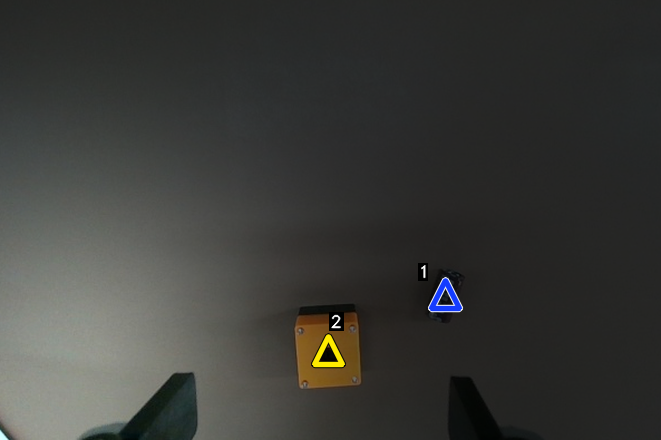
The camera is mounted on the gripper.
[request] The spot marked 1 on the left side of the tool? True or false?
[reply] false
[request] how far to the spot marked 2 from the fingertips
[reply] The gap is 0.352m.
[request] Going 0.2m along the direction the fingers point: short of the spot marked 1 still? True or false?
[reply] true
